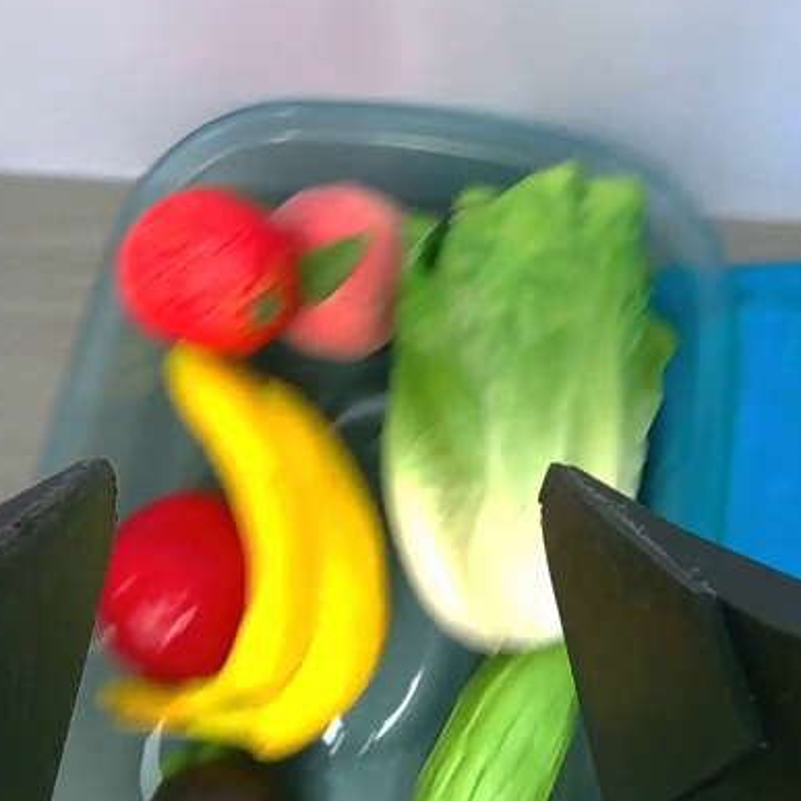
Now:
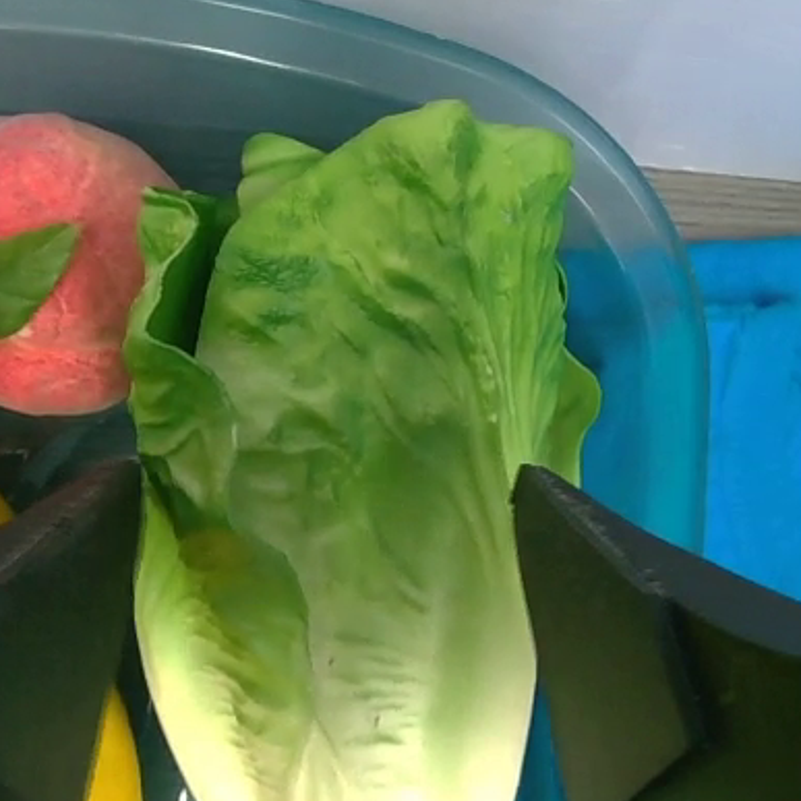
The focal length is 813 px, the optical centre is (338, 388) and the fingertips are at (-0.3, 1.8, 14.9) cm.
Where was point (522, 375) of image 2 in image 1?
[611, 315]
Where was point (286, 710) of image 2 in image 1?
[471, 493]
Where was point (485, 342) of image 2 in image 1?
[589, 297]
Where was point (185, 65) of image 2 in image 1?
[426, 158]
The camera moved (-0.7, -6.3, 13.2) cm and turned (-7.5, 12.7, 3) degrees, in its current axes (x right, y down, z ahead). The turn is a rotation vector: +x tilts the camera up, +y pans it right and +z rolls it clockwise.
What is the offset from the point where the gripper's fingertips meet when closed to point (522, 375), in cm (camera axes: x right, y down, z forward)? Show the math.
In image 1: (611, 315)
Lens distortion: small
Corrected for the turn = (611, 315) rotated by (7.5, -12.7, -3) degrees = (418, 202)
Disparity in y = 202 - 375 = -173 px
Pixels from centre = 202 - 388 = -186 px
Depth = (focal length × move down - pixels from centre × move ahead) / disparity = (813 × (-6.3) - (-186) × 13.2) / (-173) = (-5121.9 - (-2455.2)) / (-173) = -2666.7 / (-173) = 15.4 cm
Right of the camera = (x - centre x) × depth / focal length = (522 - 338) × 15.4 / 813 = 3.5 cm
Down from the camera = (y - centre y) × depth / focal length = (375 - 388) × 15.4 / 813 = -0.2 cm
From the fingertips = (right, down, depth) - fingertips = (3.5, -0.2, 15.4) - (-0.3, 1.8, 14.9) = (3.8, -2.0, 0.5) cm
Between the fingers? no
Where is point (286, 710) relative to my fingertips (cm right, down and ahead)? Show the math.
In image 1: (471, 493)
Lens distortion: small
Corrected for the turn = (471, 493) rotated by (7.5, -12.7, -3) degrees = (291, 383)
Disparity in y = 383 - 710 = -327 px
Pixels from centre = 383 - 388 = -5 px
Depth = (focal length × move down - pixels from centre × move ahead) / disparity = (813 × (-6.3) - (-5) × 13.2) / (-327) = (-5121.9 - (-66)) / (-327) = -5055.9 / (-327) = 15.5 cm
Right of the camera = (x - centre x) × depth / focal length = (286 - 338) × 15.5 / 813 = -1.0 cm
Down from the camera = (y - centre y) × depth / focal length = (710 - 388) × 15.5 / 813 = 6.1 cm
From the fingertips = (right, down, depth) - fingertips = (-1.0, 6.1, 15.5) - (-0.3, 1.8, 14.9) = (-0.7, 4.3, 0.6) cm
Between the fingers? no
